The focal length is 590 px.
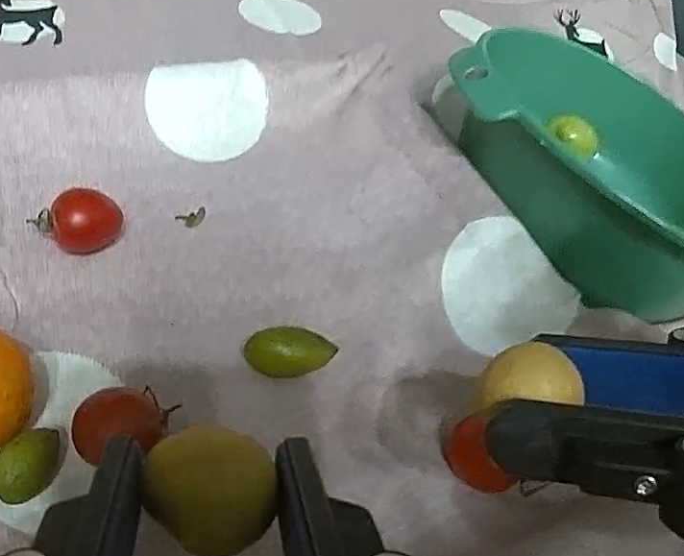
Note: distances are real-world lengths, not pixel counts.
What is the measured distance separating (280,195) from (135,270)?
8.4 centimetres

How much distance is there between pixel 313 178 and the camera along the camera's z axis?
296 mm

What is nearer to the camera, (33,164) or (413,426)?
(413,426)

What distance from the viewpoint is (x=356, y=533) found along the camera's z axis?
89 millimetres

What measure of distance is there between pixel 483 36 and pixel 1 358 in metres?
0.29

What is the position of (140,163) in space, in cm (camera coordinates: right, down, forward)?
(-9.6, -5.7, 27.1)

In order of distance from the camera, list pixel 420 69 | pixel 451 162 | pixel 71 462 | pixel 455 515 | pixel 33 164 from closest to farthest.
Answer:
pixel 71 462
pixel 455 515
pixel 33 164
pixel 451 162
pixel 420 69

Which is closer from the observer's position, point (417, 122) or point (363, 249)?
point (363, 249)

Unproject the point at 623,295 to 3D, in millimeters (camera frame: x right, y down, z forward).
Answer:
(140, 7, 267)

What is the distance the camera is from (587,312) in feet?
0.79

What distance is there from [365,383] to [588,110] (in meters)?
0.29

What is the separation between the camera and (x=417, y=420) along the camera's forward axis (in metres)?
0.22

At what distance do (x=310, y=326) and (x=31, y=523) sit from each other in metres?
0.13

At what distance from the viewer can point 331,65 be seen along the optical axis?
13.07 inches

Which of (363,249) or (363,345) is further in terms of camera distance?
(363,249)

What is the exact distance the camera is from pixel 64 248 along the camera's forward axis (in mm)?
221

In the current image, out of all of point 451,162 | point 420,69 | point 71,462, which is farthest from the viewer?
point 420,69

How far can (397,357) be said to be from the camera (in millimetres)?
237

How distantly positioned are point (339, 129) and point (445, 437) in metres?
0.17

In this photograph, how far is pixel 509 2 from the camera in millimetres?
614

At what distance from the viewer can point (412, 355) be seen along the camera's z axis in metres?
0.24

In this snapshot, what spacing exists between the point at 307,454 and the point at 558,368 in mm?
64

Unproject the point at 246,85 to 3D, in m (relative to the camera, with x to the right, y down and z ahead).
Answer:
(-0.048, -0.104, 0.304)
